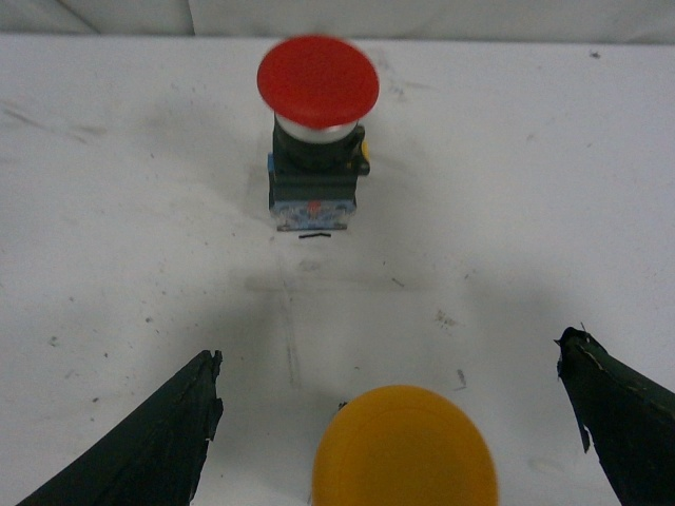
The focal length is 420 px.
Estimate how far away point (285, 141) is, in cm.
14.6
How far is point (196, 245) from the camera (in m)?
0.184
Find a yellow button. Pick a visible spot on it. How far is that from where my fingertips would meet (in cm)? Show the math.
Where the fingertips would meet: pixel (371, 352), depth ≈ 10.0 cm
Yellow button: pixel (406, 448), depth ≈ 8.4 cm
Forward = object depth - fingertip depth = 8.4 - 10.0 = -1.6 cm
Right of the fingertips ≈ 0.6 cm
Down from the fingertips ≈ 1.6 cm
Total distance = √(forward² + right² + down²) = √((-1.6)² + 0.6² + 1.6²) = 2.3 cm
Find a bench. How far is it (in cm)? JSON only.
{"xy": [128, 211], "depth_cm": 18.8}
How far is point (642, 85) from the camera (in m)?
0.262
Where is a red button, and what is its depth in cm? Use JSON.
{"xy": [319, 123], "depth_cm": 12.9}
